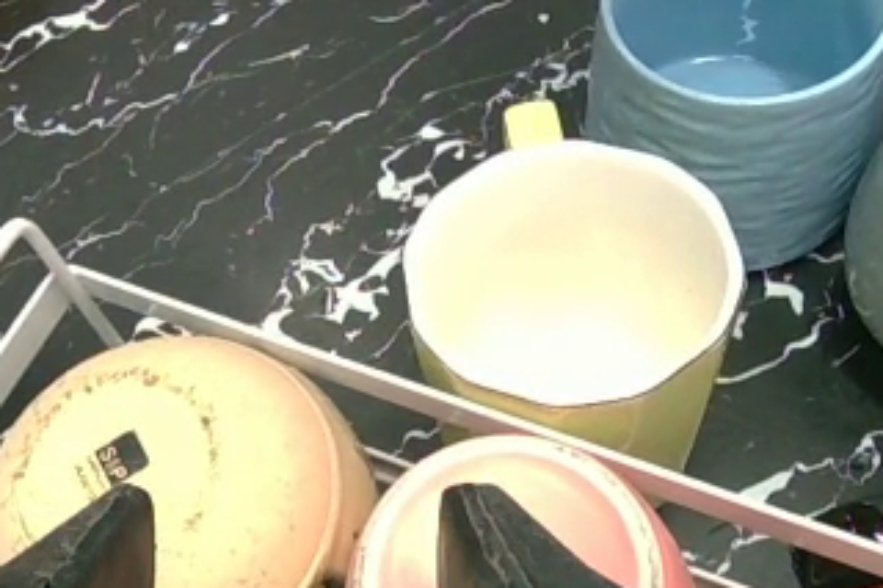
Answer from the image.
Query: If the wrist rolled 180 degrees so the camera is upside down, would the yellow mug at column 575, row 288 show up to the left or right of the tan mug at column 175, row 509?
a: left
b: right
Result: a
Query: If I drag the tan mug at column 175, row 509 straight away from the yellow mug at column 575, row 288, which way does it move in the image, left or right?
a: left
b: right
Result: a
